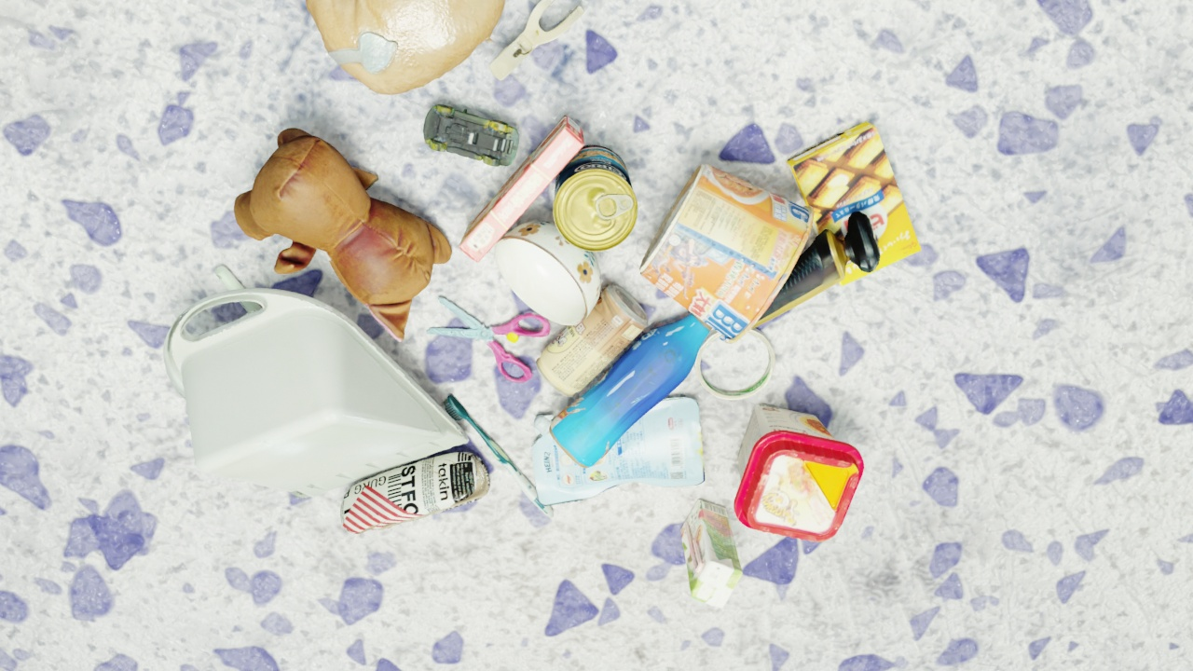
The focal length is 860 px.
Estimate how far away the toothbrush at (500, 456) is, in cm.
96.4
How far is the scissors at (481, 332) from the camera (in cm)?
91.1
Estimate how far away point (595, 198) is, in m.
0.765
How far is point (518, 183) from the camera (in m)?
0.803
